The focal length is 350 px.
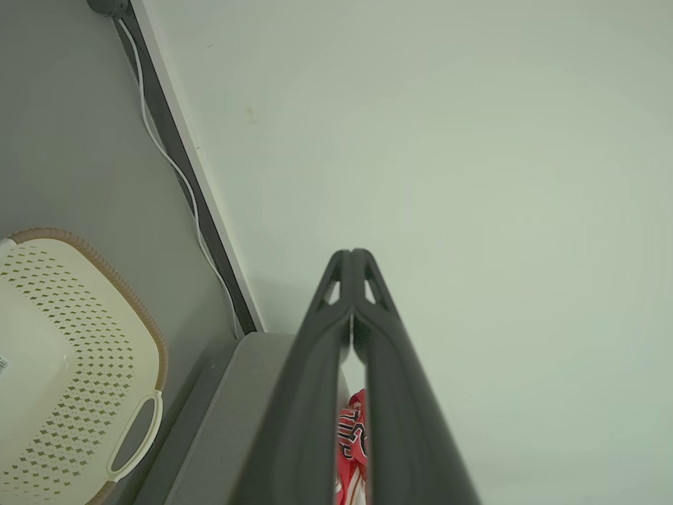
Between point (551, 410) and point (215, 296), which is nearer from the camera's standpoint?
point (215, 296)

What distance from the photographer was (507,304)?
2.403 feet

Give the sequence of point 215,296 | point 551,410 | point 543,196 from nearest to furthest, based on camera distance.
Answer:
point 543,196
point 215,296
point 551,410

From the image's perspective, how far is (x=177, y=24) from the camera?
48.9cm

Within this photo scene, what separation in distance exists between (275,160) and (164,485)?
0.55 meters

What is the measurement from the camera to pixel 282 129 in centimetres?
57.5

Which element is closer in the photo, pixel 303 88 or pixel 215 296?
pixel 303 88

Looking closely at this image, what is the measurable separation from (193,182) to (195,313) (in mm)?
271

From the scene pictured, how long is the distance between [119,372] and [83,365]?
5.2 centimetres

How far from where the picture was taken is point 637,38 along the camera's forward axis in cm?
40.2

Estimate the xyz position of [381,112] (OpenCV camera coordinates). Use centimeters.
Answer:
(7.0, -22.1, 53.4)

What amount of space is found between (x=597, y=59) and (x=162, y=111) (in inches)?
25.78

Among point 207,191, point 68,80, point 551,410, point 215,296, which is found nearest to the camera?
point 68,80

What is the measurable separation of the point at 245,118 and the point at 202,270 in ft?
1.13

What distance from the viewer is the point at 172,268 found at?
25.59 inches

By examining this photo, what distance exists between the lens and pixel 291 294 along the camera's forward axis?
33.24 inches

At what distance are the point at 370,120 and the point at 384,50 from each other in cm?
10.3

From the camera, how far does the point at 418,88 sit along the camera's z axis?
1.648 ft

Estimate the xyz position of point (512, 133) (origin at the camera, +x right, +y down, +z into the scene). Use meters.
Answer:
(0.268, -0.181, 0.510)

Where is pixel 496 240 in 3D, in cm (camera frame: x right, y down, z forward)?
(30.0, -2.3, 63.6)

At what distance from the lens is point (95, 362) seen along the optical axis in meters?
0.45

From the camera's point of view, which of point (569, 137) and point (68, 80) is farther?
point (569, 137)

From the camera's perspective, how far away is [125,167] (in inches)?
21.02
